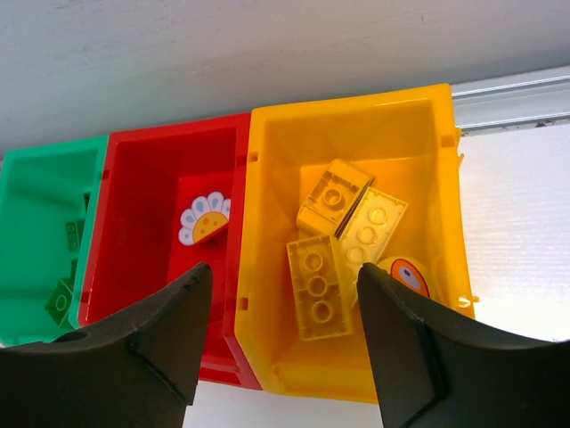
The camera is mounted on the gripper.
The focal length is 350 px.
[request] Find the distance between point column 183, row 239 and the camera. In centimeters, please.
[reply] around 27.7 cm
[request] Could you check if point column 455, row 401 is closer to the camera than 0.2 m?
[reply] yes
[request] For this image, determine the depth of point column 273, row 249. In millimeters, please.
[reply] around 228 mm
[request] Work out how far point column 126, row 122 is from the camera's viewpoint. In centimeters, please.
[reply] around 40.1 cm
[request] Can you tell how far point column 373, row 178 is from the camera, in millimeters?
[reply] around 259 mm
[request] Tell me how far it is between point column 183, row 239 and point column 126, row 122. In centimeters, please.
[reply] around 20.6 cm
